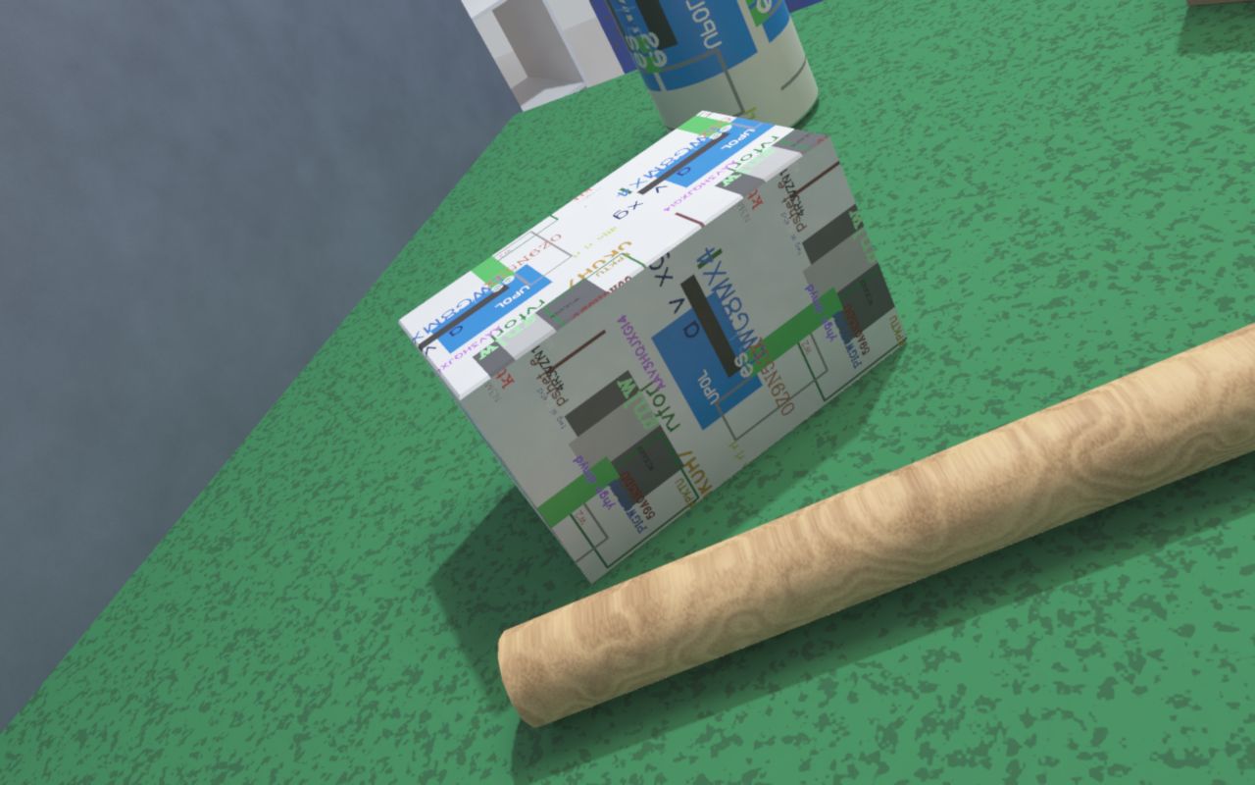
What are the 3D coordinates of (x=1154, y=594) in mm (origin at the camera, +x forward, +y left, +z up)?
(201, -107, -41)

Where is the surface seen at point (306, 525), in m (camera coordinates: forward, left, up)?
(0.386, 0.126, -0.052)

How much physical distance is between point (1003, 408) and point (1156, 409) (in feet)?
0.184

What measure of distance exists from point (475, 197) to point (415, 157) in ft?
0.156

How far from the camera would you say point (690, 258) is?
25.8 cm

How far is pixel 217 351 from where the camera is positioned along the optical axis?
47.3 centimetres

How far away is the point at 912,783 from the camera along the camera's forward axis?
0.194 m

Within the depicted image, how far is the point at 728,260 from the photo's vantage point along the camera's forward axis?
26.4 cm

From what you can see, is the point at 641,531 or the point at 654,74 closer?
the point at 641,531

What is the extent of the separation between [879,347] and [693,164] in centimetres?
7.8

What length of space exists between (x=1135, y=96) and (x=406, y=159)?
0.409 meters

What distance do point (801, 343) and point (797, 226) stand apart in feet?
0.114

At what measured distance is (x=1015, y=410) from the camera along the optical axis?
25.8 centimetres

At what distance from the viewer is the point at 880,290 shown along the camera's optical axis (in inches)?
11.38

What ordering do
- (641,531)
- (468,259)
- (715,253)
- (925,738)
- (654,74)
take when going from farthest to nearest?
(468,259) → (654,74) → (641,531) → (715,253) → (925,738)

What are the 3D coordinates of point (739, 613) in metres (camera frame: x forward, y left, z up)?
(0.223, -0.025, -0.050)

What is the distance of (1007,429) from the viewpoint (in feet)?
0.721

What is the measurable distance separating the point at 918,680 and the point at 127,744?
262mm

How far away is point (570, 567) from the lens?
0.959 ft

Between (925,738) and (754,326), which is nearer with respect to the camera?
(925,738)

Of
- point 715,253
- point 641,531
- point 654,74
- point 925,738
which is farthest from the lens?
point 654,74

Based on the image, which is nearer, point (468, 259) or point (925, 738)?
point (925, 738)

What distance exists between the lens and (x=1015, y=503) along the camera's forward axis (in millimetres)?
211
